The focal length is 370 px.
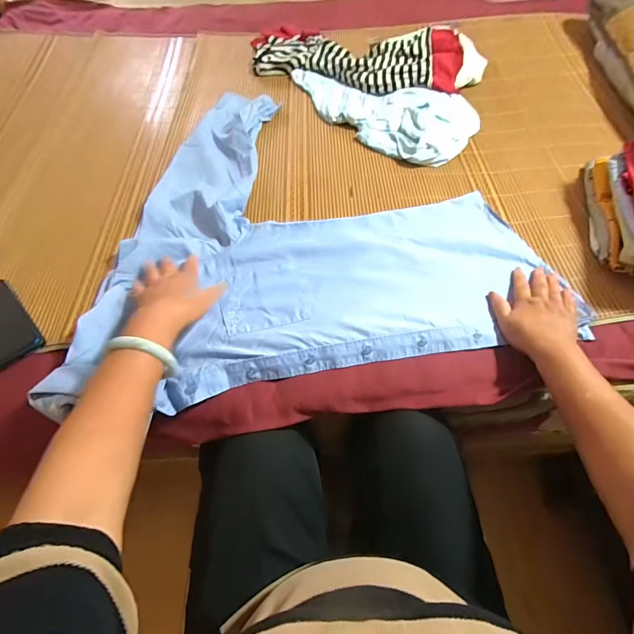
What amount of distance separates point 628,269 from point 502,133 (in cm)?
40.8

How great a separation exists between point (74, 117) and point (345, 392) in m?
0.842

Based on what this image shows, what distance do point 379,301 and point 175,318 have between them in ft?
0.935

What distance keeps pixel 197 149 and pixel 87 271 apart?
33.5 centimetres

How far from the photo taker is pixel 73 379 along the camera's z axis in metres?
0.456

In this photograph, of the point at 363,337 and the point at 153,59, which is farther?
the point at 153,59

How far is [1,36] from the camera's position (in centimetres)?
92.5

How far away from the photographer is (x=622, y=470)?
1.117ft

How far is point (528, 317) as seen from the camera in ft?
1.663

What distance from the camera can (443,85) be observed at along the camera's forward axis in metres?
0.823

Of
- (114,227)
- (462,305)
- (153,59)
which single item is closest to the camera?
(462,305)

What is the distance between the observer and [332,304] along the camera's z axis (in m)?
0.544

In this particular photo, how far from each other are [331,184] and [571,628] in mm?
972

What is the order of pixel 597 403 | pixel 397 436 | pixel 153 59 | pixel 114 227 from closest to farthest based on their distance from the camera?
pixel 597 403
pixel 397 436
pixel 114 227
pixel 153 59

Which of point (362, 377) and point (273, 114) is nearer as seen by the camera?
point (362, 377)

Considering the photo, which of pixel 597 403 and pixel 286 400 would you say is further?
pixel 286 400

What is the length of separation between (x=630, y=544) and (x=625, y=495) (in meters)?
0.040

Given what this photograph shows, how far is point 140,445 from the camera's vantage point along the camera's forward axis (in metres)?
0.353

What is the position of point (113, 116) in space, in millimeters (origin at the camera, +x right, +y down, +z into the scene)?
(-454, -447, 822)

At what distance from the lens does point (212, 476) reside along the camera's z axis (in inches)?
18.91

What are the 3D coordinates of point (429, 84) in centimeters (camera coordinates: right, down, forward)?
(25.0, -51.9, 82.2)

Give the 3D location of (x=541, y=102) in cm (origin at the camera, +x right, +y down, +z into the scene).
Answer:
(51.6, -49.3, 84.5)

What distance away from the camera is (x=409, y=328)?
1.690 ft
